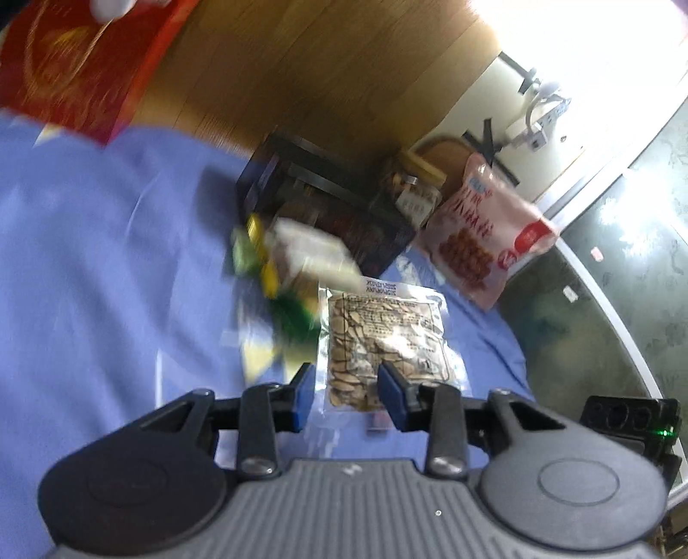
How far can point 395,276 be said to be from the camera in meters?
0.473

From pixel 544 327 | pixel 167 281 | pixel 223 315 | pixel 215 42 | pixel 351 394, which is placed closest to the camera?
pixel 351 394

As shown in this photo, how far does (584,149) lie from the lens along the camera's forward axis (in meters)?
0.604

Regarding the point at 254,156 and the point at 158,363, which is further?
the point at 254,156

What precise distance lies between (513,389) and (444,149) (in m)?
0.449

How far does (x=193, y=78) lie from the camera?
0.315 m

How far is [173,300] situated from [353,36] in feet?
1.297

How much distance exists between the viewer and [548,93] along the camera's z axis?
380mm

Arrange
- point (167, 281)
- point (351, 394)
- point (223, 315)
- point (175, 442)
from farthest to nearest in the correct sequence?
point (223, 315) > point (167, 281) > point (351, 394) > point (175, 442)

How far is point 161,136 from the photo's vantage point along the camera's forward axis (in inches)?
12.16

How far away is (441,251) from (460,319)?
14.8 cm

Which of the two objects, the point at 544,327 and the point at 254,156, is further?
the point at 544,327

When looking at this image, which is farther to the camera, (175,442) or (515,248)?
(515,248)

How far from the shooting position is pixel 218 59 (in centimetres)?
30.6

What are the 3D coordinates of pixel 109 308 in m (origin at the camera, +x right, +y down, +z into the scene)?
(-0.155, 0.008, 0.162)

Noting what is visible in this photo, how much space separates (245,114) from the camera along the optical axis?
1.268ft

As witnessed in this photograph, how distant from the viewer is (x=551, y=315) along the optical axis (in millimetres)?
646

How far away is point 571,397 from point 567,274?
0.933 feet

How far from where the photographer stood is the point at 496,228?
0.541m

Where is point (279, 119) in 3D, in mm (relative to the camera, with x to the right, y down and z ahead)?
(-106, -257, 409)

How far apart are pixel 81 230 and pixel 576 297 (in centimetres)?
83.9

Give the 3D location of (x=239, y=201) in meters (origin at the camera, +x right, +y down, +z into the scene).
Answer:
(-0.128, -0.106, 0.337)

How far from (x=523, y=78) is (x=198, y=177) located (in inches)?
22.66
